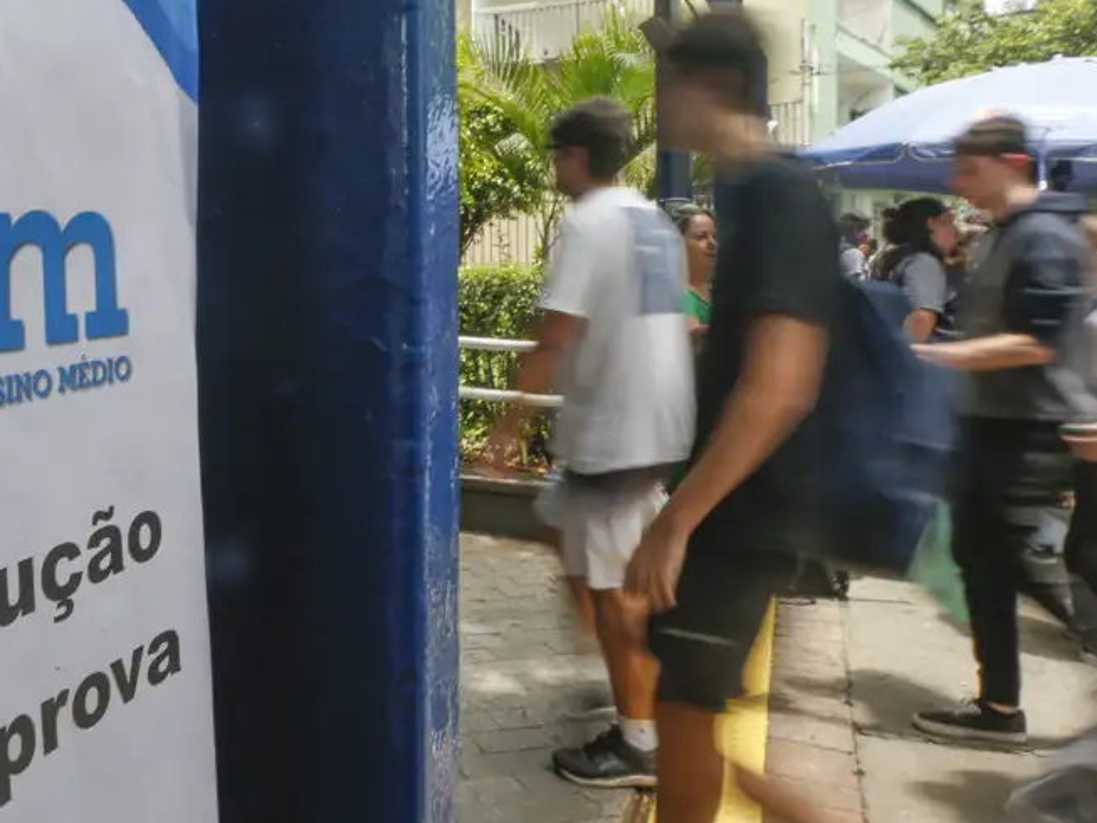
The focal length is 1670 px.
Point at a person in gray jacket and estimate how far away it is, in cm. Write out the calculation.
Position in the image: (1012, 407)
Opposite edges: (990, 743), (1022, 123)
Apparent size = √((1022 − 990)² + (743 − 123)²) = 621 px
True size ≈ 149.9 cm
Depth = focal length × true size / apparent size = 1670 × 149.9 / 621 = 403.1 cm
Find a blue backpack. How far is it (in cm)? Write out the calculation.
Position in the image: (882, 435)
Opposite edges: (879, 284), (882, 573)
Apparent size = √((882 − 879)² + (573 − 284)²) = 289 px
True size ≈ 51.6 cm
Depth = focal length × true size / apparent size = 1670 × 51.6 / 289 = 298.2 cm
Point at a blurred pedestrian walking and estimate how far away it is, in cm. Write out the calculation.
Position in the image: (607, 414)
Opposite edges: (602, 99), (617, 785)
Apparent size = √((617 − 602)² + (785 − 99)²) = 686 px
True size ≈ 153.3 cm
Depth = focal length × true size / apparent size = 1670 × 153.3 / 686 = 373.2 cm
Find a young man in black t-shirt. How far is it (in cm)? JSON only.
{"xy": [733, 511], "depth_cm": 299.2}
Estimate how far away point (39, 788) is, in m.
1.848
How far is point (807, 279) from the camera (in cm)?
285.3
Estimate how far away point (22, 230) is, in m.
1.798
